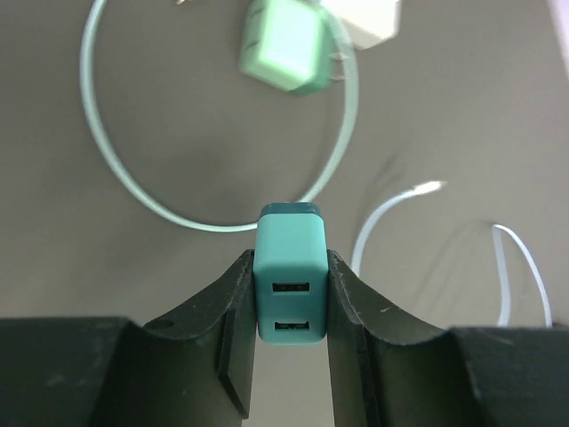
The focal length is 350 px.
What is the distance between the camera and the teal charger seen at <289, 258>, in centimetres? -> 11.6 centimetres
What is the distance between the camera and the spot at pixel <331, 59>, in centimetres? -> 19.0 centimetres
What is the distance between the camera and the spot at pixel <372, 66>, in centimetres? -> 24.2 centimetres
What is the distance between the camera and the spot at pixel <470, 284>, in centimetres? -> 33.3 centimetres
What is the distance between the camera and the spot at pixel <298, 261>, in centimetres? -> 11.5 centimetres
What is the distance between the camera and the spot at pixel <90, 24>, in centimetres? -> 14.6 centimetres
